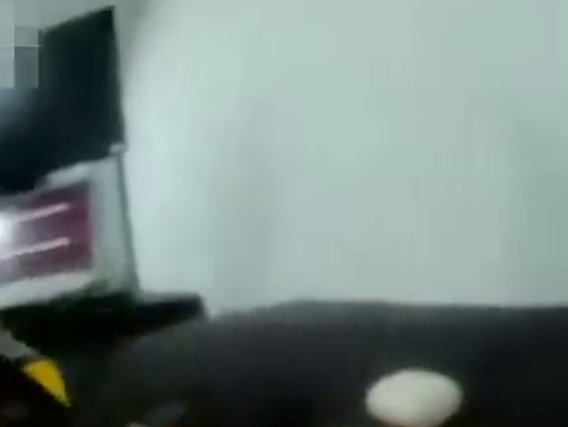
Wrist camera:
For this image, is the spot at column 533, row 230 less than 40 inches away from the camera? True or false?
True.

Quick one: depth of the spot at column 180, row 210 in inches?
61.0

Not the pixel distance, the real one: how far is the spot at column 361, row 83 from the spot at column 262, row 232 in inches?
20.0

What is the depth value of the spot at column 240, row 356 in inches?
17.4

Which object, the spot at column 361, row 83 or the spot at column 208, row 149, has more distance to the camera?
spot at column 208, row 149

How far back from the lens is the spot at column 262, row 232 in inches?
40.9

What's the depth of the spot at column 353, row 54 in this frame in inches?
27.2

